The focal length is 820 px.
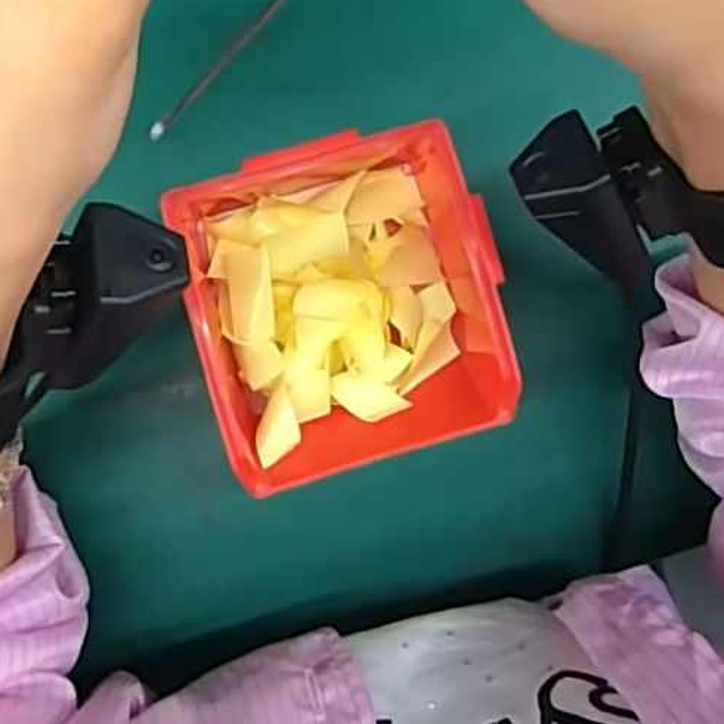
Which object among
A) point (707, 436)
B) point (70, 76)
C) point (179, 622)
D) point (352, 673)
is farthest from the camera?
point (179, 622)

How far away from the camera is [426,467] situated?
0.427m

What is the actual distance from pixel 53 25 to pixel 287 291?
9.39 inches

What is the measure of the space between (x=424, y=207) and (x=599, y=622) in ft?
0.646

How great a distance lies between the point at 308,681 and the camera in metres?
0.308

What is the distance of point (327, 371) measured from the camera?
14.79 inches

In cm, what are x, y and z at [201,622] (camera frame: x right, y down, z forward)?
(-7.7, 12.4, 39.9)

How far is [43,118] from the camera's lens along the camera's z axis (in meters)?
0.146

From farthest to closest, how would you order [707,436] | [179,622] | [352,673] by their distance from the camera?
1. [179,622]
2. [707,436]
3. [352,673]

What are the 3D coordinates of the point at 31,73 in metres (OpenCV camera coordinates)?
(-0.058, -0.051, 0.141)

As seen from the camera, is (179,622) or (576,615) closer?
(576,615)

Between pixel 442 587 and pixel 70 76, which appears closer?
pixel 70 76

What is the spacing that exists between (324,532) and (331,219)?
0.515ft

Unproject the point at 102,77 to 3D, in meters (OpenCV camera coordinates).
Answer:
(-0.048, -0.053, 0.149)

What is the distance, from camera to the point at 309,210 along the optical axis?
375 mm

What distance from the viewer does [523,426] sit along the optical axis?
42.4cm

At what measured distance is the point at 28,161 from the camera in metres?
0.150

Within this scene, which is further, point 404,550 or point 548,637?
point 404,550

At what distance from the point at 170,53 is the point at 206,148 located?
1.80 inches

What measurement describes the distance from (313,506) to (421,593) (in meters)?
0.070

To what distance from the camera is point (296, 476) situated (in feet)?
1.197

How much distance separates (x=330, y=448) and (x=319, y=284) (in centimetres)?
7.4

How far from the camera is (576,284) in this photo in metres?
0.411
